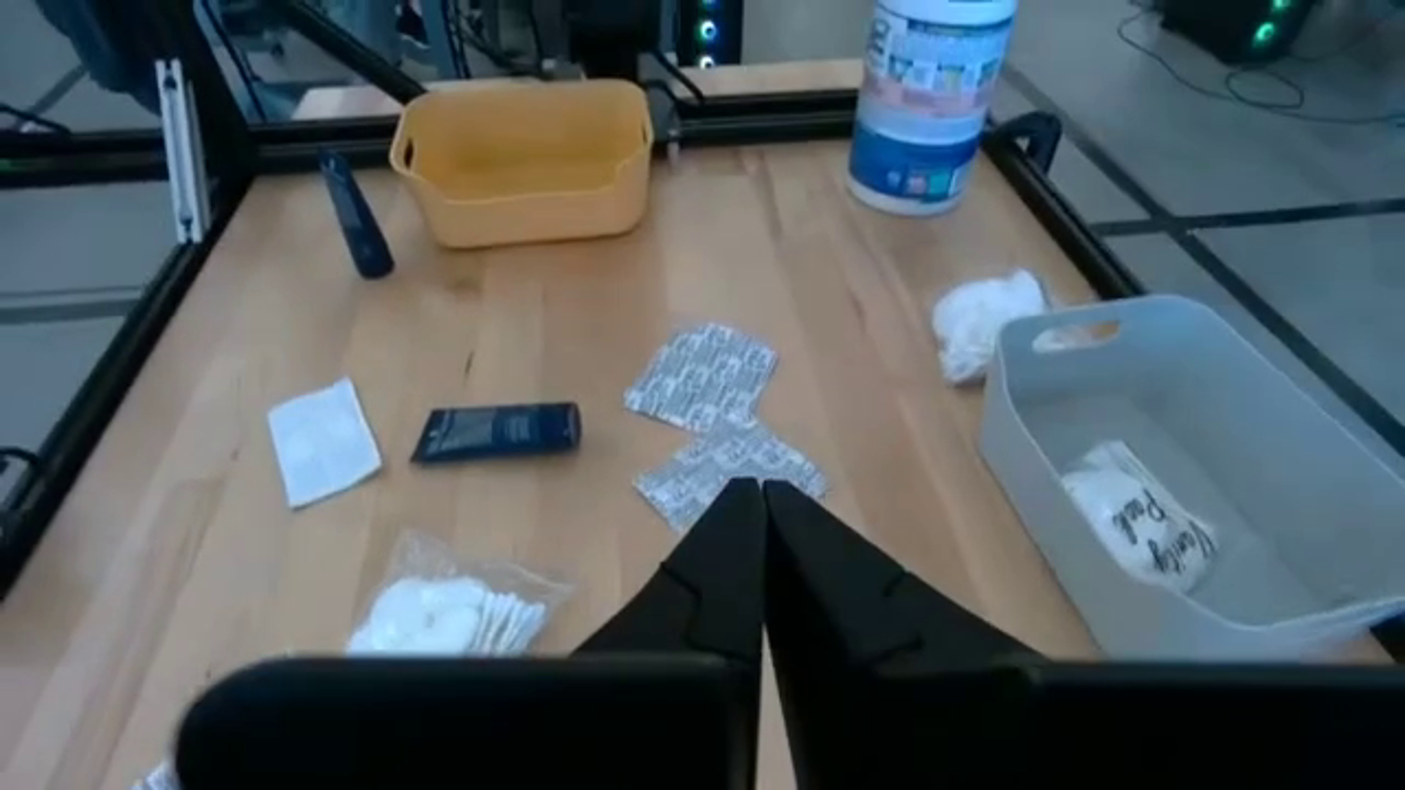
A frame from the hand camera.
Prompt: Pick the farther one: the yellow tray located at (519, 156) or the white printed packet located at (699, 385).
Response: yellow tray

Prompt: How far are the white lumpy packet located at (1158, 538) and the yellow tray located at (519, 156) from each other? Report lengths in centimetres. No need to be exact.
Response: 58

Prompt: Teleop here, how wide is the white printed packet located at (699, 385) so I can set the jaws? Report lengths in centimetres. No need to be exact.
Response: 8

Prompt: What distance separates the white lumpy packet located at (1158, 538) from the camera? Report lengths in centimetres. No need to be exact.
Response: 37

